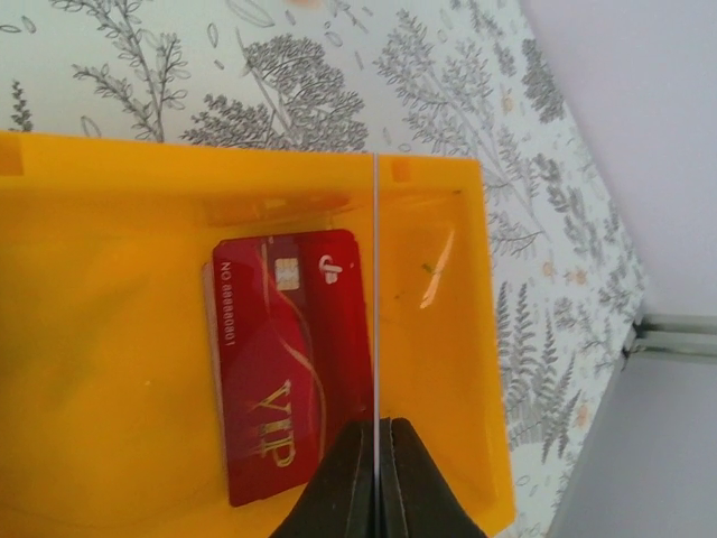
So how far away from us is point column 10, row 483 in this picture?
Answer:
roughly 5.5 inches
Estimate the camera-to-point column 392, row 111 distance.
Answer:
roughly 9.3 inches
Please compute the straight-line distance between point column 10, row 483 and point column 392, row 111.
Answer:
roughly 8.1 inches
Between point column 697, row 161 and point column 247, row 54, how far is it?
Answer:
roughly 11.6 inches
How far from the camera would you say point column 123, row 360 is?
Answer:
roughly 6.2 inches
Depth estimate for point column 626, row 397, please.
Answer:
roughly 16.0 inches
